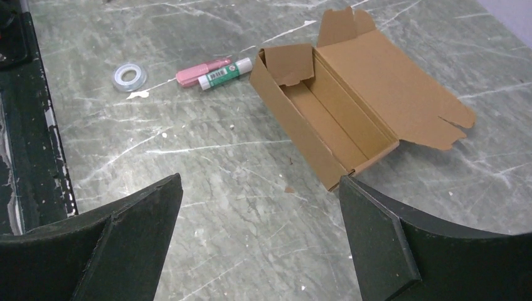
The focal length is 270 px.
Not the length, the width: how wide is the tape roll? 0.049 m
